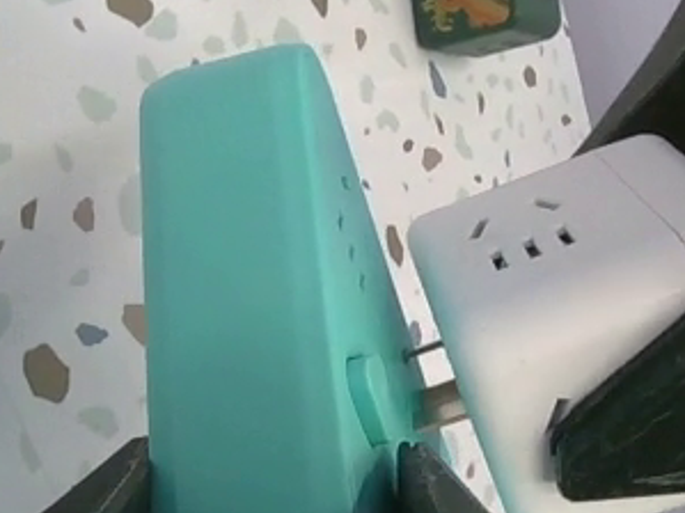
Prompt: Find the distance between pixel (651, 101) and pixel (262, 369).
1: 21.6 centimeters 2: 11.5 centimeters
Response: 2: 11.5 centimeters

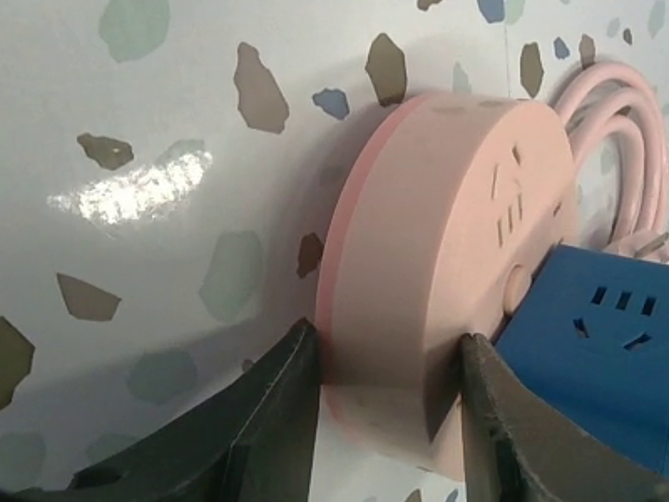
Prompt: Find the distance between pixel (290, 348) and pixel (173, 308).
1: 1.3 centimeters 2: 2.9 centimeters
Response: 2: 2.9 centimeters

